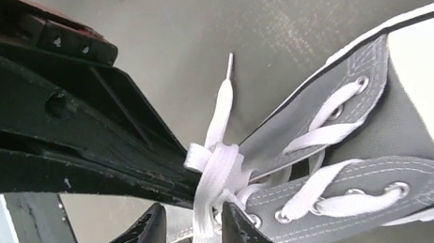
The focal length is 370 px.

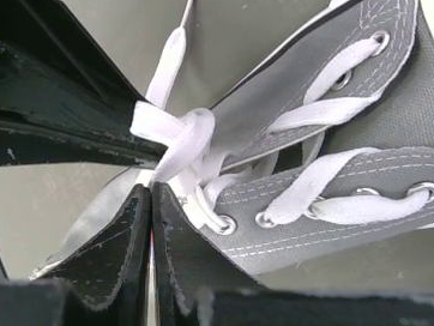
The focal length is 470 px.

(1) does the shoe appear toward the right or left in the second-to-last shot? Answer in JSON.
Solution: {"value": "right"}
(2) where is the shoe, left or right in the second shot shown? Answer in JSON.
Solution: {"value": "right"}
